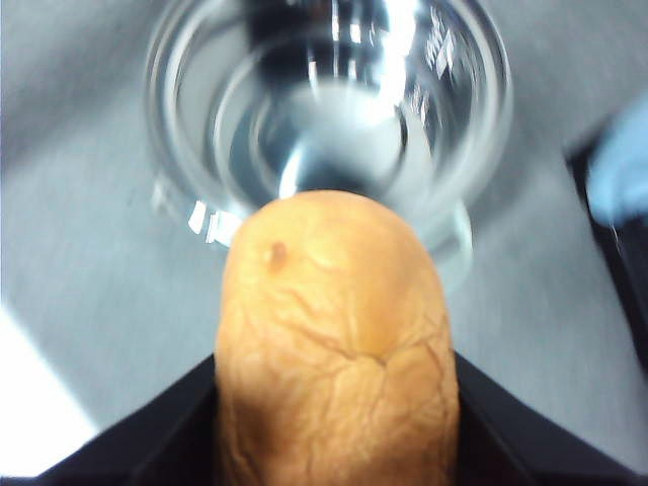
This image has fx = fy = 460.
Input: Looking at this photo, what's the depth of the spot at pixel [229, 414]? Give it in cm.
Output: I'd estimate 8.4 cm.
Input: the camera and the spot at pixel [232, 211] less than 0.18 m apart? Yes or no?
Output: no
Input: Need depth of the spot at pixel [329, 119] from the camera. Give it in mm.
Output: 404 mm, roughly.
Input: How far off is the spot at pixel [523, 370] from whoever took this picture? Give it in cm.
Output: Somewhere near 39.7 cm.
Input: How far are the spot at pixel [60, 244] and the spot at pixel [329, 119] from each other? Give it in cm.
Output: It comes to 27.1 cm.
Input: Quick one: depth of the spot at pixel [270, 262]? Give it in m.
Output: Roughly 0.088 m from the viewpoint.
